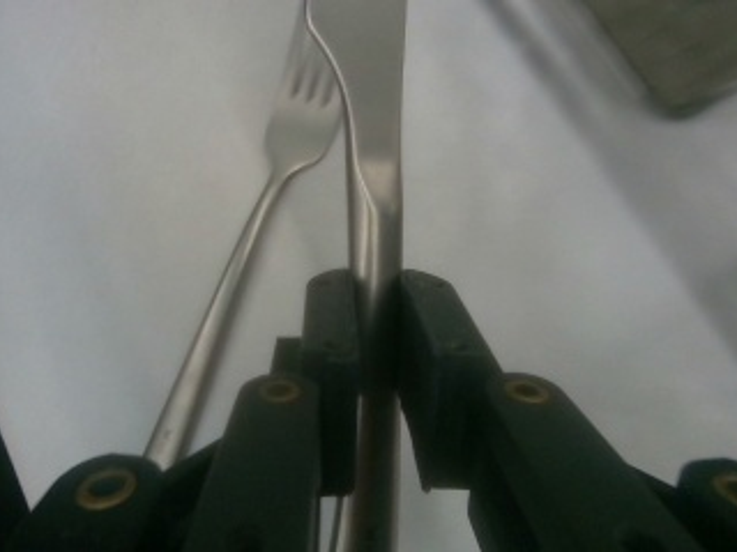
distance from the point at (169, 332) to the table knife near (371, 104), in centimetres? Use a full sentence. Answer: A straight line from the point at (169, 332) to the table knife near (371, 104) would be 11.2 centimetres long.
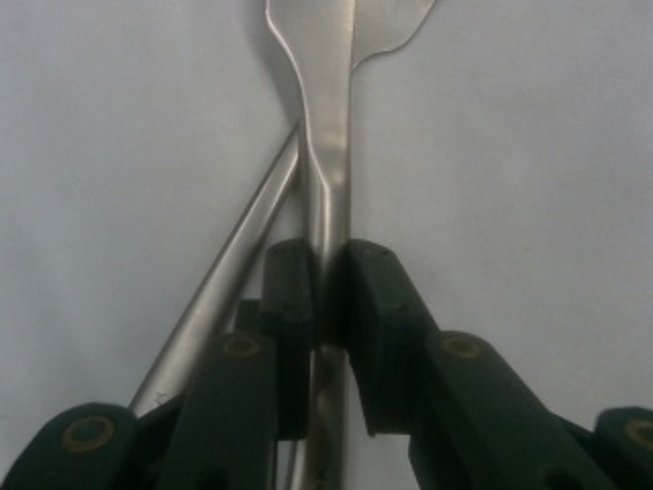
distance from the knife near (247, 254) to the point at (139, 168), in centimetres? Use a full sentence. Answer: A straight line from the knife near (247, 254) to the point at (139, 168) would be 3.4 centimetres long.
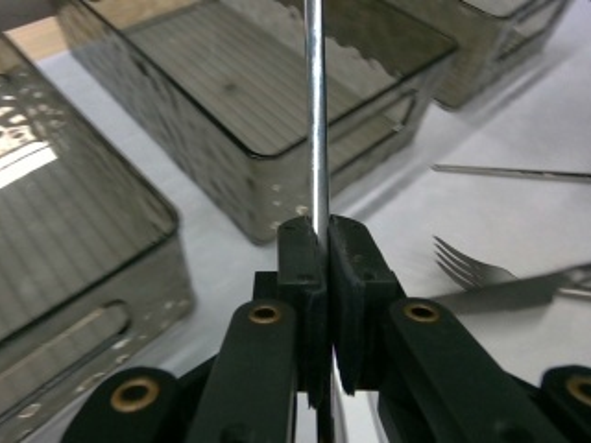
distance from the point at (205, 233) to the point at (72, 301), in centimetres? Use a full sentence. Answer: A straight line from the point at (205, 233) to the point at (72, 301) would be 11.1 centimetres long.
